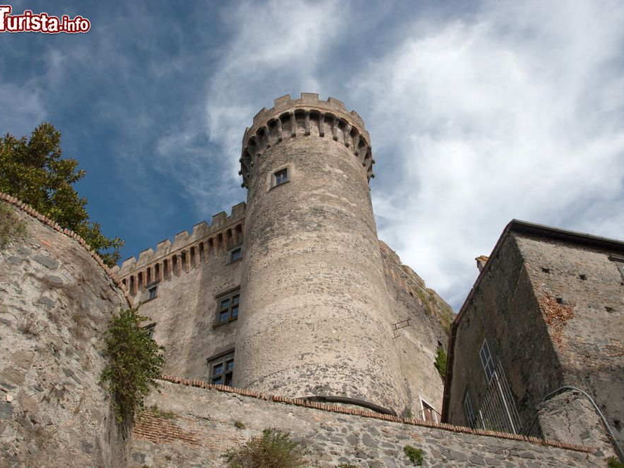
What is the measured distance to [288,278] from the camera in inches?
735

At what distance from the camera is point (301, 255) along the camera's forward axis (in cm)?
1926

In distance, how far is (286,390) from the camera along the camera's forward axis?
1577 cm

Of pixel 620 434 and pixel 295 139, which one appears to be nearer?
pixel 620 434

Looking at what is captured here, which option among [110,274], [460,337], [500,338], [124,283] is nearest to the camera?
[110,274]

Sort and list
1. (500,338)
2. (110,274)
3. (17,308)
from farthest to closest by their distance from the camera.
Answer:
(500,338)
(110,274)
(17,308)

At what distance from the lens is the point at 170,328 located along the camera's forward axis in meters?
25.3

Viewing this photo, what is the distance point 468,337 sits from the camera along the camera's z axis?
18.3 m

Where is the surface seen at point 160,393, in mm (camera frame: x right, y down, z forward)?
(-2497, 2635, 11040)

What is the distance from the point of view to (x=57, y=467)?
7.55m

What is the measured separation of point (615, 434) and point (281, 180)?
13455mm

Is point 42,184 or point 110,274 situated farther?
point 42,184

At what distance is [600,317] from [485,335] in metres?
3.26

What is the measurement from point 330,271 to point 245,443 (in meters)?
8.45

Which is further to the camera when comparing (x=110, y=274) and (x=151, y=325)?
(x=151, y=325)

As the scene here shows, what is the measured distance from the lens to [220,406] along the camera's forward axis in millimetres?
11219

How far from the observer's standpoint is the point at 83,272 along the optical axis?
10136 millimetres

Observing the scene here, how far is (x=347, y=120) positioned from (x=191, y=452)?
17.2 metres

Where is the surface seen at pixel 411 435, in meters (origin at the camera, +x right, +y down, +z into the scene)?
(1.74, 3.52, 11.82)

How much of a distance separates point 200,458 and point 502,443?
5.39 metres

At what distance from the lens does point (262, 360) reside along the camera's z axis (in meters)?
16.9

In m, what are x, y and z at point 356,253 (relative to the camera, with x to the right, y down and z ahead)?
(1.30, 0.58, 19.83)

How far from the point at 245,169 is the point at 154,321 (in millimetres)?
6929
